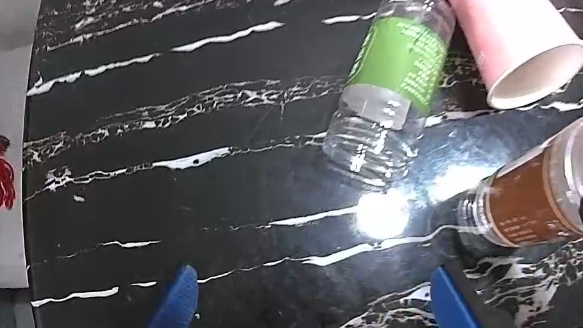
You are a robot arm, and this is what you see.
- Does the pink paper cup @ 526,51 have to shift right or left so it's in the horizontal middle of the photo?
- Left.
- Fingers open to 72mm. Is the green label @ 402,53 narrow enough for them?
- Yes.
- Should the brown label @ 523,212 be slid right or left to be centred horizontally, assuming the camera doesn't move?
- Left.
- For the brown label @ 523,212 to reach the location of the green label @ 402,53, what distances along the camera's left/right, up/down and forward/back are needed?
- Left by 61mm, up by 96mm and forward by 41mm.
